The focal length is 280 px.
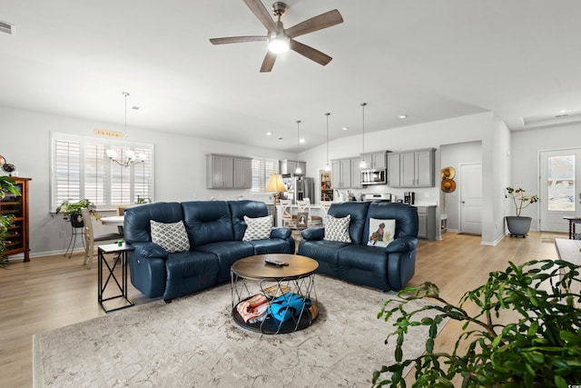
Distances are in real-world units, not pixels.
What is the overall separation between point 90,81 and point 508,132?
9.91 meters

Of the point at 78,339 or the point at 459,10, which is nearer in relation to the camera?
the point at 78,339

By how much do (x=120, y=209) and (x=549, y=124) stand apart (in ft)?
34.5

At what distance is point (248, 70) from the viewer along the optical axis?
4.20 meters

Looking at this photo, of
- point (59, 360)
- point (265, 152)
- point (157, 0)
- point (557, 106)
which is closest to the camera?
point (59, 360)

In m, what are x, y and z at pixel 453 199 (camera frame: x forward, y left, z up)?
(8.52, -4.91, -0.16)

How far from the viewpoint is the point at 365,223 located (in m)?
4.10

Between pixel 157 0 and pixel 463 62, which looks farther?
pixel 463 62

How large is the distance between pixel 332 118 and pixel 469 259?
4073 mm

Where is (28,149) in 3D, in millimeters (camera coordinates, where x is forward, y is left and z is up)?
(5191, 4809, 817)

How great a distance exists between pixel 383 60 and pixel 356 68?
403 millimetres

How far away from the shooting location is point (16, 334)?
241cm

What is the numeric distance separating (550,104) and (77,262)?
30.6 feet

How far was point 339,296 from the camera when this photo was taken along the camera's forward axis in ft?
10.5

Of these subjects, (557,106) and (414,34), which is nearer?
(414,34)

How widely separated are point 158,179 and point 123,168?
765 mm

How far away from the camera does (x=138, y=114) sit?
586cm

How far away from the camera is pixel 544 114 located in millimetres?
6422

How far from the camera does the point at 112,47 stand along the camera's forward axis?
3.47 m

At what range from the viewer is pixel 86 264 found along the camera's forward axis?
470 cm

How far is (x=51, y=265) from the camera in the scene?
4594mm

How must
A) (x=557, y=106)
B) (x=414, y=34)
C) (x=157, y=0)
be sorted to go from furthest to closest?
(x=557, y=106), (x=414, y=34), (x=157, y=0)

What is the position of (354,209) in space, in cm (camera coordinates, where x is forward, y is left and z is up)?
(427, -97, -23)
